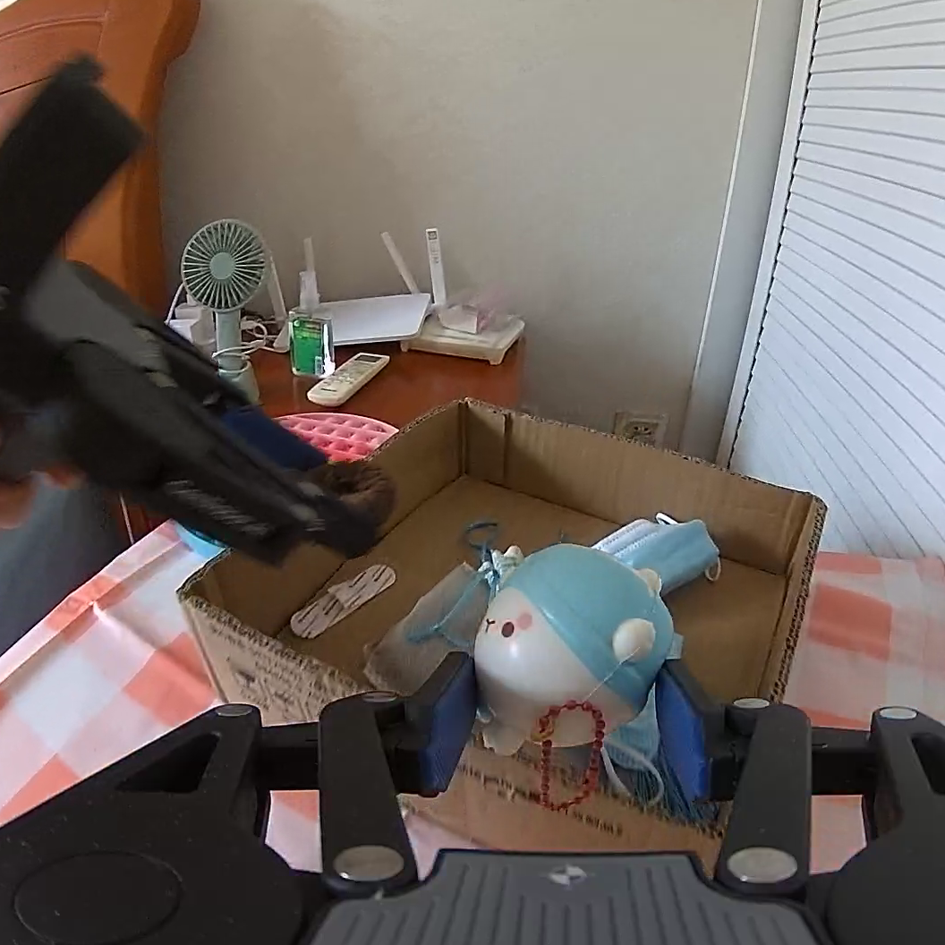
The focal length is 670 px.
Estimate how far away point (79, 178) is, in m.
0.102
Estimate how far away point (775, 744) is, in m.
0.082
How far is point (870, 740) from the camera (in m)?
0.086
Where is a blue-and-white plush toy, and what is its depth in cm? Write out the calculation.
Pixel: (577, 627)
Opposite edges: (475, 662), (670, 618)
Size in pixels = √((670 - 475)² + (662 - 618)²) = 200 px
Actual size ≈ 4.0 cm
Depth = focal length · actual size / size in pixels = 670 · 4.0 / 200 = 13.4 cm
